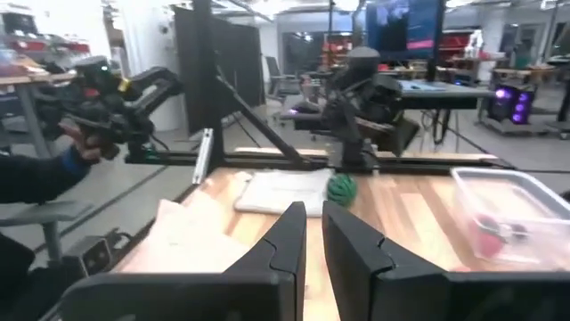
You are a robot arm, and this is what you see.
Q: Pixel <151, 267> is how far from the camera? Tell me briefly.
A: Looks like 40.0 centimeters.
Q: How far is pixel <543, 24> from where the picture was taken? Tell me briefly.
A: Pixel <543, 24> sits about 427.5 centimeters away.
Q: Quick one: depth of pixel <303, 105>? Tell me briefly.
A: 111.9 centimeters or so.
Q: Quick one: depth of pixel <240, 80>? Tell me briefly.
A: Somewhere near 494.7 centimeters.
Q: Taking depth into account, what's the distance between pixel <543, 24> and pixel <146, 36>? Tell me briefly.
A: I'd say 571.3 centimeters.
Q: Which sits in front relative to the camera, pixel <449, 196> or pixel <146, 36>? Tell me briefly.
A: Looks like pixel <449, 196>.
